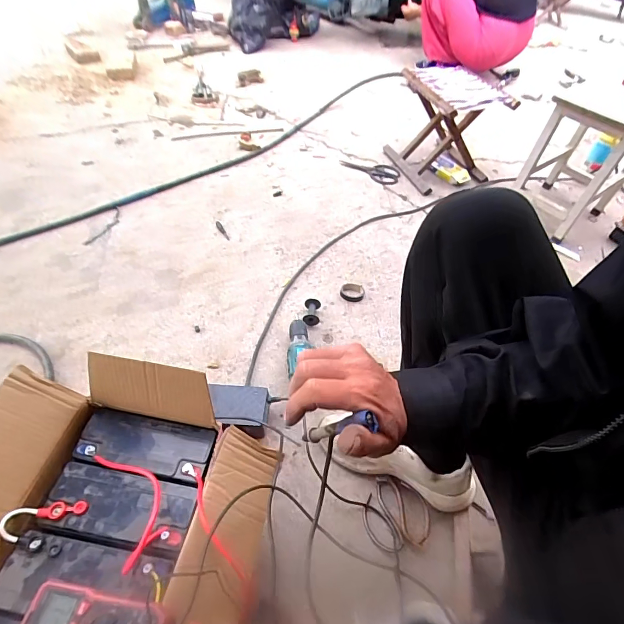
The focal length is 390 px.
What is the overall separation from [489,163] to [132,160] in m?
1.289

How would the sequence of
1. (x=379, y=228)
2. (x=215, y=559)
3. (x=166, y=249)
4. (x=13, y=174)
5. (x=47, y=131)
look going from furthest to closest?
(x=47, y=131), (x=13, y=174), (x=379, y=228), (x=166, y=249), (x=215, y=559)

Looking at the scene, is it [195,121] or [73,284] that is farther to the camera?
[195,121]

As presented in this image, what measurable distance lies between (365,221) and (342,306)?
1.151 ft

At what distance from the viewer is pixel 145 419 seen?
54.2 centimetres

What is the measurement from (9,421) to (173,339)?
38.6 centimetres

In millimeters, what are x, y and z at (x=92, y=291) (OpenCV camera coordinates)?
(-523, -49, 920)

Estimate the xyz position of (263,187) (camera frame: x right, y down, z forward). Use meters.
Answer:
(-0.158, -0.406, 1.259)

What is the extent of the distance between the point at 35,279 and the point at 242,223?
53.8 cm

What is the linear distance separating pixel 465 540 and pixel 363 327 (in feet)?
1.487

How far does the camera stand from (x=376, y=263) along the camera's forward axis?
41.01 inches

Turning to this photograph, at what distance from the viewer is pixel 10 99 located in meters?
1.647

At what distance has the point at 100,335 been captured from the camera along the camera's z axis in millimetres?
834

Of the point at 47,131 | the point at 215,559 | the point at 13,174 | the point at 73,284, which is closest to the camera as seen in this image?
the point at 215,559

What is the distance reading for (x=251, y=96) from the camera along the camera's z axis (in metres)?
1.673

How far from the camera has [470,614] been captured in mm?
544

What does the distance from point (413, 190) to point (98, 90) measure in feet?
4.752

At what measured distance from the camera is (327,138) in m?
1.485

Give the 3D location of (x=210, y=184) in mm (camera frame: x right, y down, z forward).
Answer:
(-323, -405, 1229)

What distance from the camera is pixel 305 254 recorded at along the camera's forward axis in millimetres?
1050

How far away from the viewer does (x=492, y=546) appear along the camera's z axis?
60.4cm

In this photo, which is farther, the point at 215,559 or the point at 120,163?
the point at 120,163

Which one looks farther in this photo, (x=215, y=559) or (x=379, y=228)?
(x=379, y=228)
